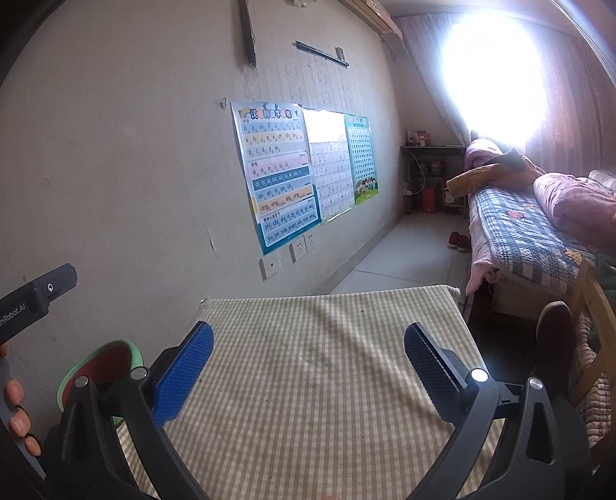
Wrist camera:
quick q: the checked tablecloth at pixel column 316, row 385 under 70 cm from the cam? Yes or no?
yes
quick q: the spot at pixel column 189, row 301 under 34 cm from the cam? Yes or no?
no
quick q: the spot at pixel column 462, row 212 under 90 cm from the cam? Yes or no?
no
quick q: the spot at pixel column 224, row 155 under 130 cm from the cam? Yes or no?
yes
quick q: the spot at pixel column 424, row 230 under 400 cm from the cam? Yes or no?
yes
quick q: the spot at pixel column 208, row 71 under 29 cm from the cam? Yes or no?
no
